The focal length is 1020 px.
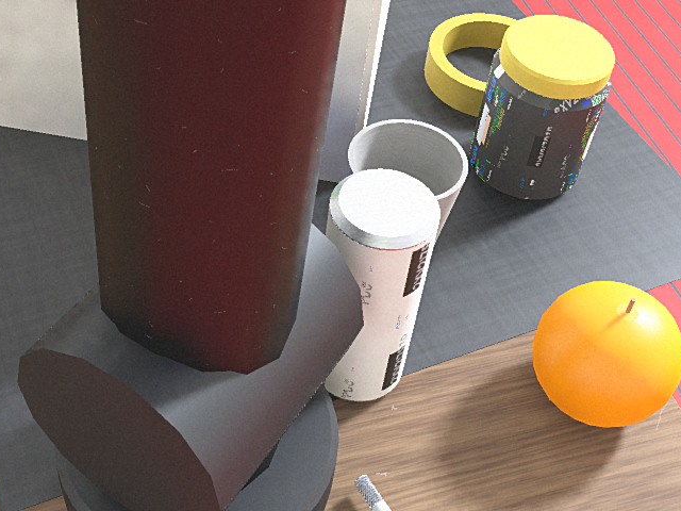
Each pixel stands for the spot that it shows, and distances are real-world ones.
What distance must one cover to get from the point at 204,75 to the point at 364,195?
205 mm

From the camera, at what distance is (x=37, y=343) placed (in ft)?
1.383

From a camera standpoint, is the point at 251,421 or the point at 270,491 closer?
the point at 251,421

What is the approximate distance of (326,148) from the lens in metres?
0.661

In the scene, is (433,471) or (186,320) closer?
(186,320)

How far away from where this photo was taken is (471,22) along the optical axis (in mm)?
778

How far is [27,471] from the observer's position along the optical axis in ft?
1.706

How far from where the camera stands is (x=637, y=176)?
715mm

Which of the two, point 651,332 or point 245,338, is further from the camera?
point 651,332

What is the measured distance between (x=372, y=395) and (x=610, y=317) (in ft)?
0.436

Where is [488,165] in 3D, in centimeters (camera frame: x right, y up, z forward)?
(9.8, 5.9, 67.7)

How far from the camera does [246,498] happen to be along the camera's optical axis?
0.483 metres

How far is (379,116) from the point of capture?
731 mm

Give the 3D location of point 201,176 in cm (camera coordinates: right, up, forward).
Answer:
(-4.3, 2.5, 31.8)

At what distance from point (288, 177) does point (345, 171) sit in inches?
13.35

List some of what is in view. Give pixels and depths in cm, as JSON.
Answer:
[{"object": "bolt", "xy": [370, 494], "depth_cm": 51.7}, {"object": "can", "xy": [385, 269], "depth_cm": 48.0}, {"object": "jar", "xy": [541, 106], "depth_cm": 62.4}]

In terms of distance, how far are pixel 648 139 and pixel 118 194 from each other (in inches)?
60.06

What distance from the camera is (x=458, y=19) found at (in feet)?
2.551
